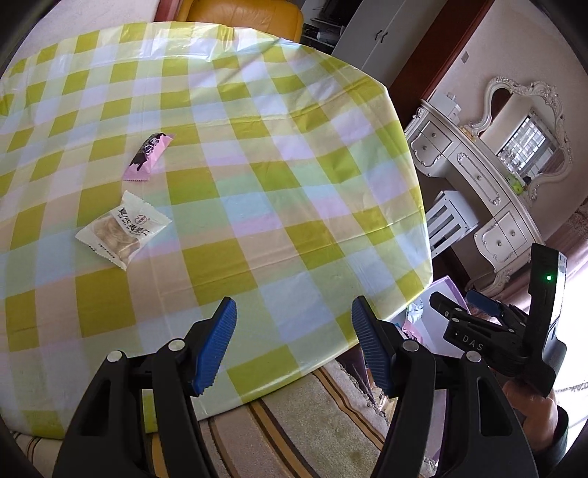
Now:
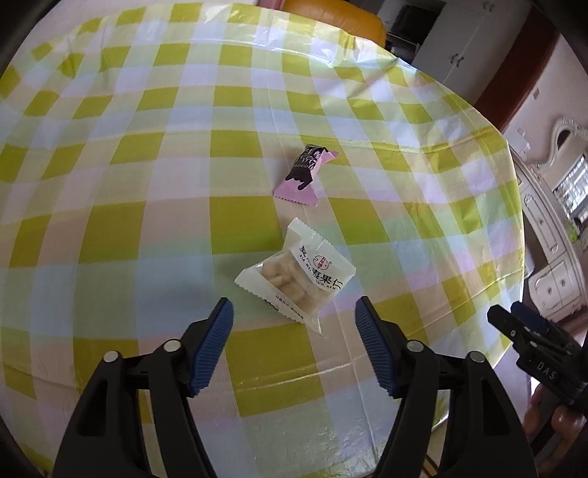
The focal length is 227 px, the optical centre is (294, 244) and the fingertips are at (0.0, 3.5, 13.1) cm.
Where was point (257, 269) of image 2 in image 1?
[89, 227]
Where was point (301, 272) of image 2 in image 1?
[118, 226]
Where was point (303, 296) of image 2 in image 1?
[117, 244]
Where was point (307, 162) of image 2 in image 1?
[143, 148]
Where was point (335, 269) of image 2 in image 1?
[150, 223]
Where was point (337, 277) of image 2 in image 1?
[148, 228]
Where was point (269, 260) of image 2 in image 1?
[96, 221]
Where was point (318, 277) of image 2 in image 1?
[134, 229]
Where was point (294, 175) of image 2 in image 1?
[135, 160]
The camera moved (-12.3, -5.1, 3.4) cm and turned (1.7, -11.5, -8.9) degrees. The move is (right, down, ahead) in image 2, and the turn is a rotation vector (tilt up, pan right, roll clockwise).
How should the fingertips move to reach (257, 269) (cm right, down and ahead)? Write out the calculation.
Match in image 1: (89, 227)
Lens distortion: too large to triangulate
Depth by eye ≈ 13.7 cm
Right of the camera = (x − centre x) × depth ÷ focal length = (257 − 294) × 13.7 ÷ 227 = -2.2 cm
Down from the camera = (y − centre y) × depth ÷ focal length = (269 − 244) × 13.7 ÷ 227 = 1.5 cm
Offset = (right, down, depth) − fingertips = (-2.2, 1.5, 13.7) − (0.0, 3.5, 13.1) = (-2.2, -2.0, 0.6) cm
If I closed now, would that point be between the fingertips? maybe
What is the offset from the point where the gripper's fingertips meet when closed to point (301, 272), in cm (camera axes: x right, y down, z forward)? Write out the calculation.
Match in image 1: (118, 226)
Lens distortion: too large to triangulate
Depth by eye ≈ 15.1 cm
Right of the camera = (x − centre x) × depth ÷ focal length = (301 − 294) × 15.1 ÷ 227 = 0.5 cm
Down from the camera = (y − centre y) × depth ÷ focal length = (272 − 244) × 15.1 ÷ 227 = 1.9 cm
Offset = (right, down, depth) − fingertips = (0.5, 1.9, 15.1) − (0.0, 3.5, 13.1) = (0.5, -1.6, 2.0) cm
If I closed now, would that point be between the fingertips? no
